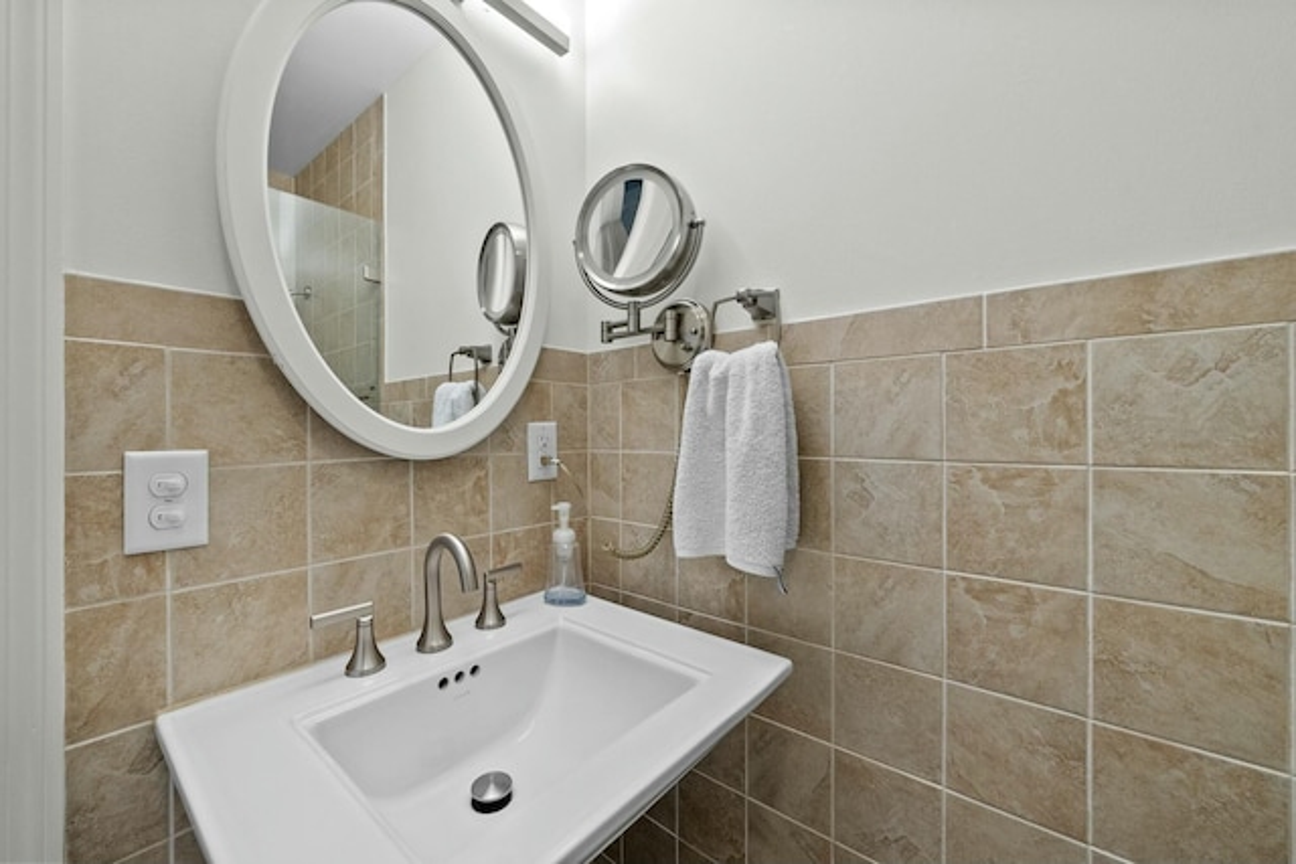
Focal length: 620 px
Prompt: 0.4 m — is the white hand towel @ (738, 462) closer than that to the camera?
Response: no

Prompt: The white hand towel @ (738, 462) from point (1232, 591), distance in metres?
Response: ~0.553 m

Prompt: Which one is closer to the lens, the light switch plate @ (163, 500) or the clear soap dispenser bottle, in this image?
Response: It looks like the light switch plate is nearer.

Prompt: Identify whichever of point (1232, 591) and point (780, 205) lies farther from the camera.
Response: Point (780, 205) lies farther out.

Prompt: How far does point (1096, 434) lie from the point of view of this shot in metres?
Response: About 0.717 m from the camera.

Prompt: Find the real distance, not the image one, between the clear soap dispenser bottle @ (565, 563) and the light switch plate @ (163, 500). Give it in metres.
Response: My estimate is 0.577 m.

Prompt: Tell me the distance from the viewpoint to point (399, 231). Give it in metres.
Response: Maybe 0.966 m.

